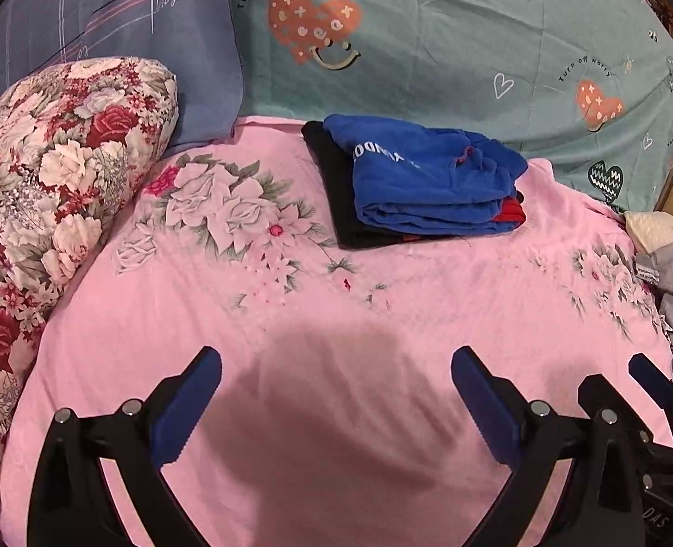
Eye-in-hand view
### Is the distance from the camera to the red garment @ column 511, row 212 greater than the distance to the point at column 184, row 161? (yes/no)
no

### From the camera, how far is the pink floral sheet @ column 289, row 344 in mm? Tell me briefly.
The pink floral sheet @ column 289, row 344 lies at roughly 209 mm from the camera.

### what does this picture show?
a small stack of folded clothes sits on a bed with a pink floral sheet, with black gripper fingers with blue pads in the foreground.

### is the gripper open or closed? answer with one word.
open

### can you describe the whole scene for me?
a bed is covered with a pink sheet printed with roses, and a folded blue garment lies on top of black and red fabric near the middle. there's a red and white floral bundle on the left, and blue and teal bedding with hearts on it along the back. black gripper parts with dark blue pads reach in from the bottom.

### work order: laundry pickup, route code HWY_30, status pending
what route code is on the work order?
HWY_30

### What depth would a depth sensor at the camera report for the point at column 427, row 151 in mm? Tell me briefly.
The camera sees the point at column 427, row 151 at a depth of 274 mm.

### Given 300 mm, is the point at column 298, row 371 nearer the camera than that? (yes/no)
yes

